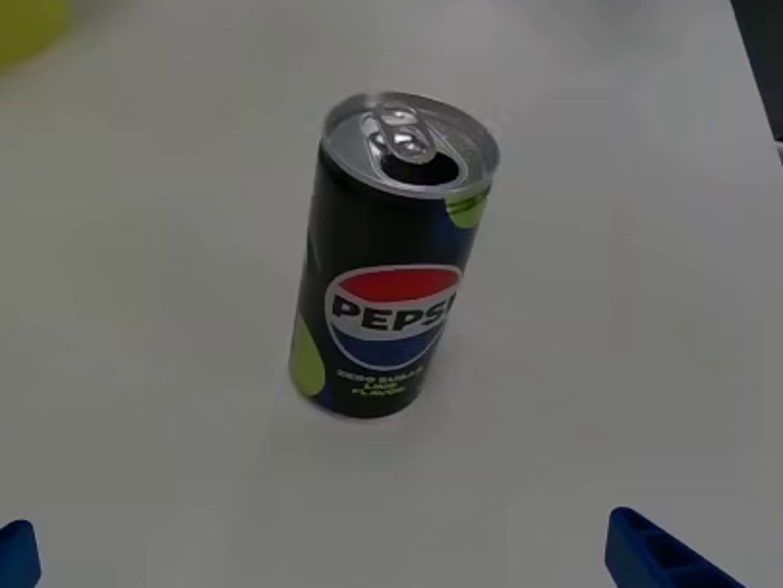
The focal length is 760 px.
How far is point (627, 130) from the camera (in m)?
0.45
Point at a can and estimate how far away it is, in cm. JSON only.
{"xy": [391, 258], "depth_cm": 21.9}
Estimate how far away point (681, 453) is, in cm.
28.5
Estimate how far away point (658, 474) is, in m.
0.28
